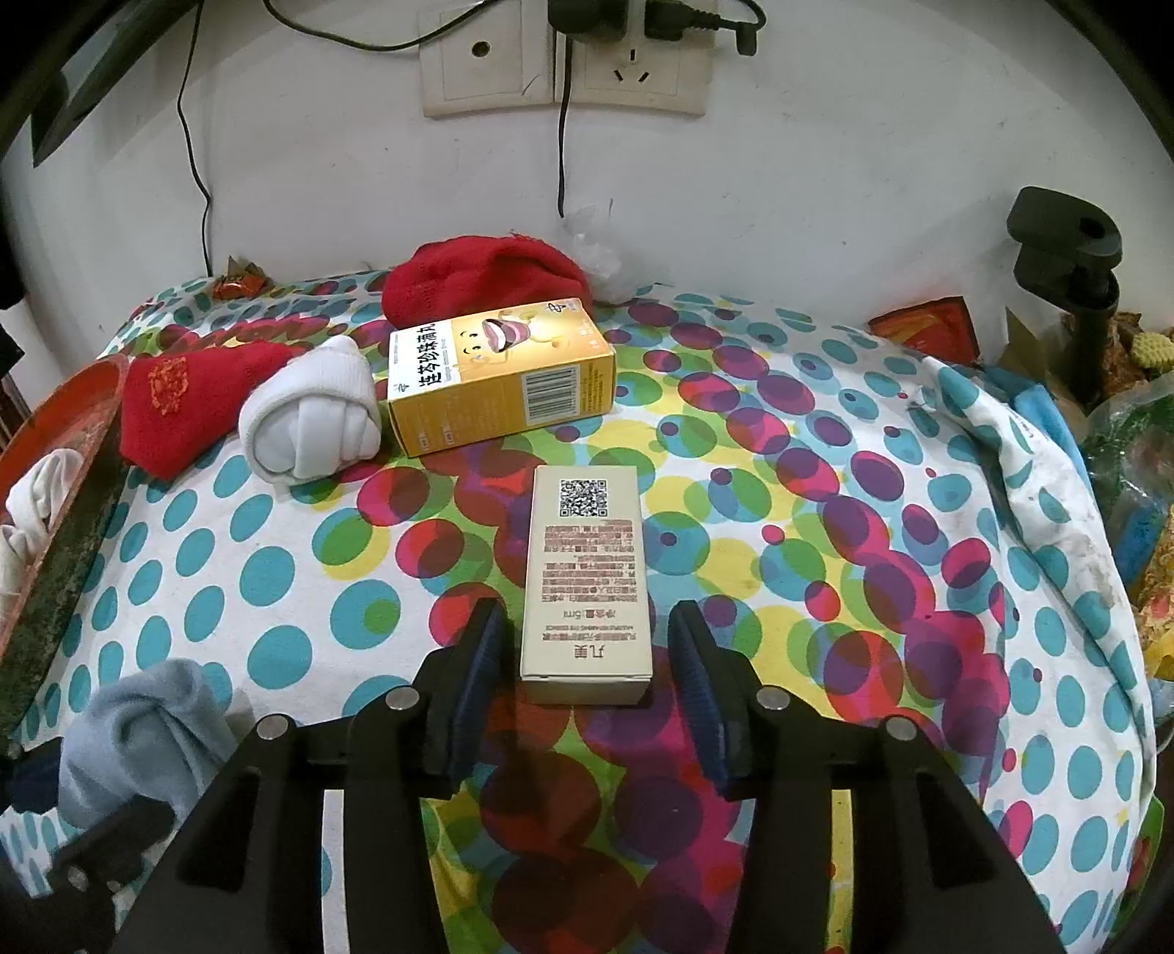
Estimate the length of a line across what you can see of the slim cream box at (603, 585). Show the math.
True size ≈ 2.7 cm
Edge pixels: (526, 585), (646, 585)
Size in pixels = 646 - 526 = 120 px
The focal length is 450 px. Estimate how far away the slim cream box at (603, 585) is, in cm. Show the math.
Distance from the camera = focal length * true size / size in pixels = 450 * 2.7 / 120 = 10.1 cm
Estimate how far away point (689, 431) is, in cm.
17.6
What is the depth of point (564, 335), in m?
0.166
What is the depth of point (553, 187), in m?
0.226
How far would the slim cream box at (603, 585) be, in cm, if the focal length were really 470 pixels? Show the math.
Distance from the camera = focal length * true size / size in pixels = 470 * 2.7 / 120 = 10.6 cm
